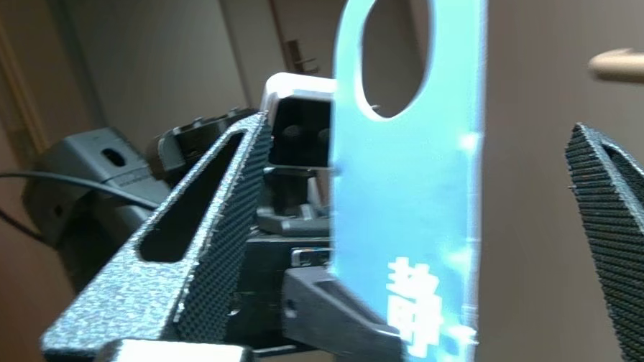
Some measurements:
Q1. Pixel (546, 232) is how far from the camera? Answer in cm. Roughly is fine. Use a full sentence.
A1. Pixel (546, 232) appears at a camera distance of 58 centimeters.

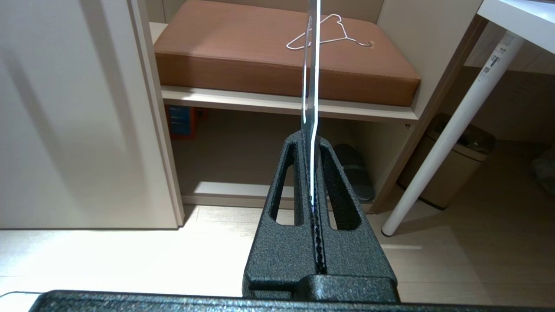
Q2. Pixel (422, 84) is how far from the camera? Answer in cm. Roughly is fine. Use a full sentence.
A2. Pixel (422, 84) appears at a camera distance of 74 centimeters.

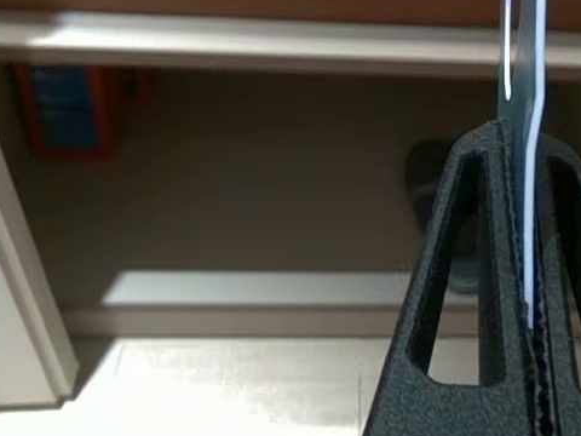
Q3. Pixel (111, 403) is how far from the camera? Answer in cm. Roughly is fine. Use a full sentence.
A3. Pixel (111, 403) appears at a camera distance of 98 centimeters.

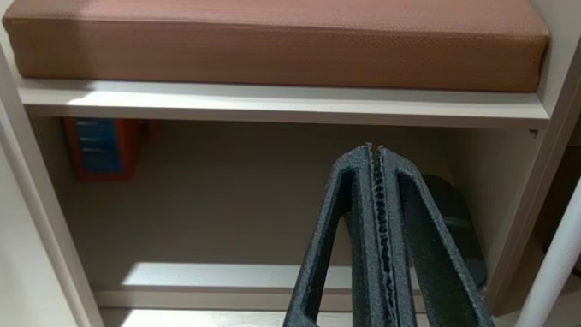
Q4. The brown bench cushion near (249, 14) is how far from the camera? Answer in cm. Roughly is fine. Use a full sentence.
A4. The brown bench cushion near (249, 14) appears at a camera distance of 72 centimeters.

